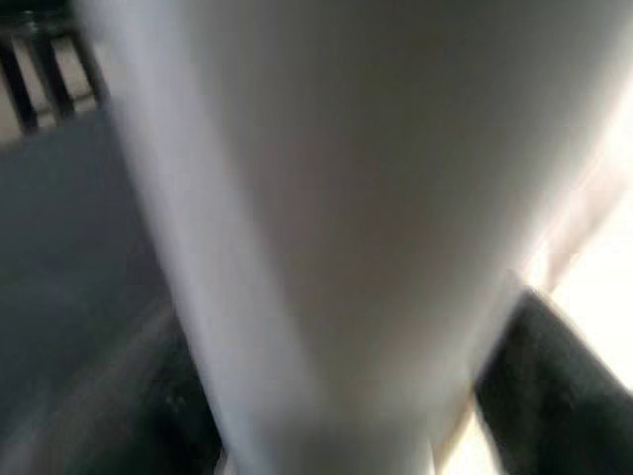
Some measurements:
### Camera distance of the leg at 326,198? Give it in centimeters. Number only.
5.6

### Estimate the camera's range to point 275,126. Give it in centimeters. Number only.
5.3

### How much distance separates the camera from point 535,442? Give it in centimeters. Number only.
6.5

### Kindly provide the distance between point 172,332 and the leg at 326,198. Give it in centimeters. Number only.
3.5

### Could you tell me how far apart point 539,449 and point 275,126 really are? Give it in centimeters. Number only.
6.5

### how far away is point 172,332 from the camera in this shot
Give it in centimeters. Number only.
6.7

